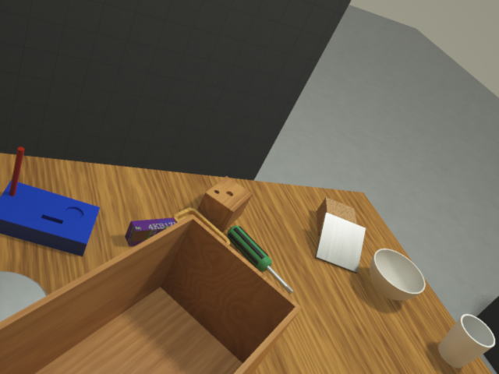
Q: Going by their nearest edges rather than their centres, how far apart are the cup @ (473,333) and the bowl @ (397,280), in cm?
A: About 5.8 centimetres.
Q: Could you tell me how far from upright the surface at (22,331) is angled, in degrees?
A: About 0 deg.
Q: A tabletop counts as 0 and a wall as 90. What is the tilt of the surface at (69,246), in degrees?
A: About 90 deg.
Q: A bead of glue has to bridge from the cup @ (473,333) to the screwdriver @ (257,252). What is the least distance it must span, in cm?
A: About 22.4 centimetres.
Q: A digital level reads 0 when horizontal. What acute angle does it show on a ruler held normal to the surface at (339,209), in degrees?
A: About 90 deg.
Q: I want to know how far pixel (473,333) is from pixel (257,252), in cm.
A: About 31.9 centimetres.
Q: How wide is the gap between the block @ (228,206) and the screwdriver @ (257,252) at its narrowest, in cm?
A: About 0.7 centimetres.
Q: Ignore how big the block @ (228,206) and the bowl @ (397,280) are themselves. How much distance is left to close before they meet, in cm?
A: About 19.6 centimetres.
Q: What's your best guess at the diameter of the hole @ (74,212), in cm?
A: About 2.0 centimetres.
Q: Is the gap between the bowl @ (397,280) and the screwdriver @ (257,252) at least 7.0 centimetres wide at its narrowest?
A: Yes.
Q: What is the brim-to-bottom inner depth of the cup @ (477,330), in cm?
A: About 5.6 centimetres.
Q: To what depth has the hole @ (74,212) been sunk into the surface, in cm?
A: About 0.3 centimetres.
